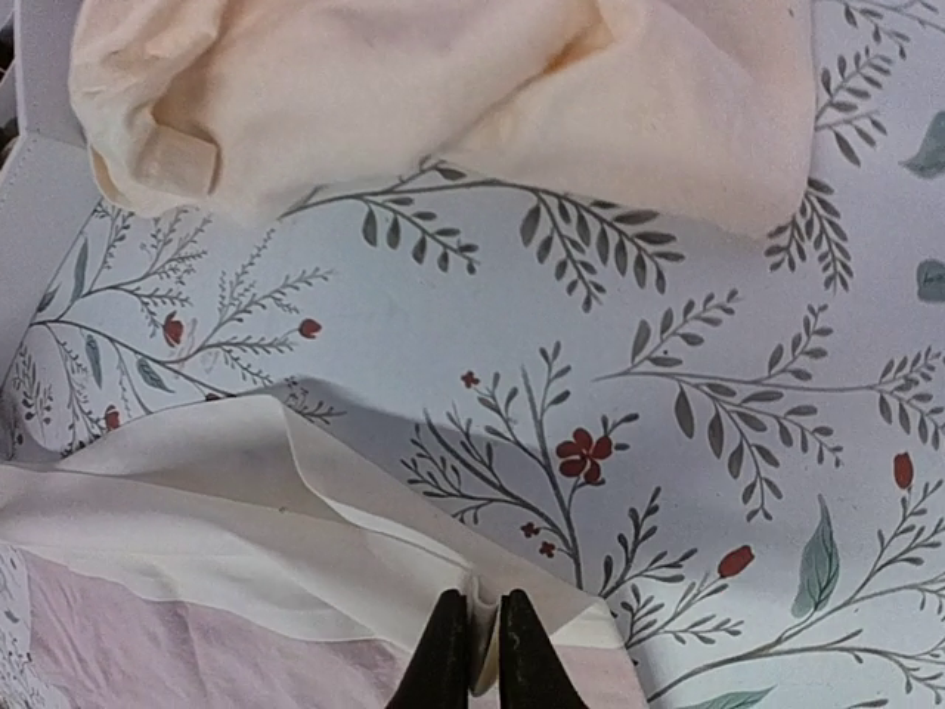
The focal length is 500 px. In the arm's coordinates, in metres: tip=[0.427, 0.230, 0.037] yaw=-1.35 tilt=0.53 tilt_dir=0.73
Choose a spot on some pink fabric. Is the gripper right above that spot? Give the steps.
Pink fabric: at (120, 650)
Spot straight below the gripper: (481, 609)
Offset right in the picture ≈ -0.185 m
Offset up in the picture ≈ -0.084 m
Picture right, in the arm's axes = (cos(yaw), sin(yaw)) = (cos(-1.35), sin(-1.35)) = (0.219, -0.976)
Picture up, in the arm's axes = (-sin(yaw), cos(yaw)) = (0.976, 0.219)
Move = offset right × picture right + offset up × picture up = -0.185 × (0.219, -0.976) + (-0.084) × (0.976, 0.219) = (-0.122, 0.162) m
New position = tip + move = (0.427, 0.230) + (-0.122, 0.162) = (0.305, 0.392) m
Length of the move = √((-0.122)² + 0.162²) = 0.203 m
Lined up (within 0.02 m)? 0.203 ≥ 0.02, so no
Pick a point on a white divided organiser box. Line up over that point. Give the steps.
White divided organiser box: at (47, 188)
Spot straight below the gripper: (481, 609)
Offset right in the picture ≈ -0.167 m
Offset up in the picture ≈ 0.119 m
Picture right, in the arm's axes = (cos(yaw), sin(yaw)) = (cos(-1.35), sin(-1.35)) = (0.219, -0.976)
Picture up, in the arm's axes = (-sin(yaw), cos(yaw)) = (0.976, 0.219)
Move = offset right × picture right + offset up × picture up = -0.167 × (0.219, -0.976) + 0.119 × (0.976, 0.219) = (0.080, 0.189) m
New position = tip + move = (0.427, 0.230) + (0.080, 0.189) = (0.507, 0.419) m
Length of the move = √(0.080² + 0.189²) = 0.205 m
Lined up to begin with (within 0.02 m)? 0.205 ≥ 0.02, so no
